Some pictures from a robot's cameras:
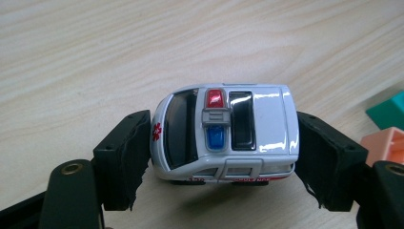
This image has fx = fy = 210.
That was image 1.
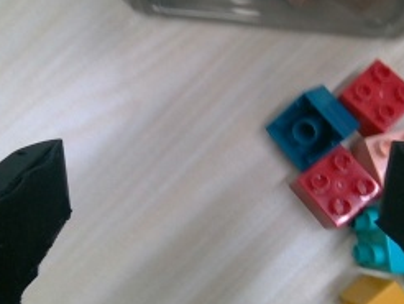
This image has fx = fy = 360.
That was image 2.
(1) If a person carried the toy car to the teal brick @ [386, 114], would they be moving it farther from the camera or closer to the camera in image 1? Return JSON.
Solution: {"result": "farther"}
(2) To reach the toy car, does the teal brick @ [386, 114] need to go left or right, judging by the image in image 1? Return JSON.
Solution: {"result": "left"}
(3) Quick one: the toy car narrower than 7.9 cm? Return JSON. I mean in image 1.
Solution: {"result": true}
